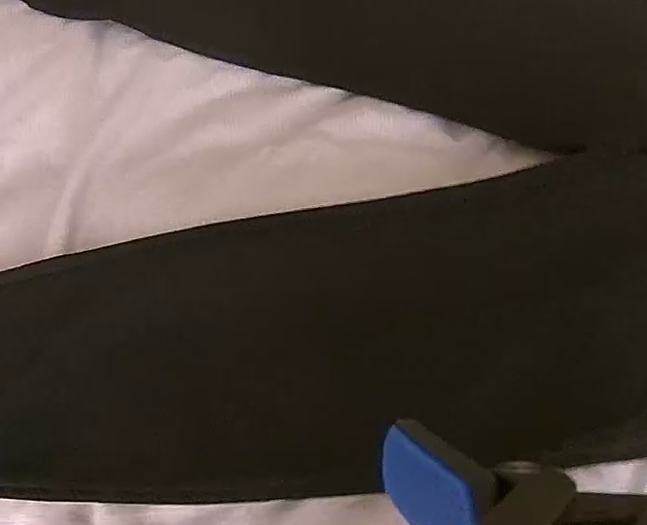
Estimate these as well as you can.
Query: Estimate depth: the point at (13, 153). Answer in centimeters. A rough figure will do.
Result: 52 centimeters.
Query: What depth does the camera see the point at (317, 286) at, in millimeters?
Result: Looks like 475 millimeters.
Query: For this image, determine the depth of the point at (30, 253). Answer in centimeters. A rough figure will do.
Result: Somewhere near 47 centimeters.
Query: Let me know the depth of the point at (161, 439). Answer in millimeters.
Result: Roughly 416 millimeters.
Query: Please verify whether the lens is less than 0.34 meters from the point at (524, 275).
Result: no
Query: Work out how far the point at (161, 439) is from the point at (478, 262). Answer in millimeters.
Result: The distance is about 241 millimeters.
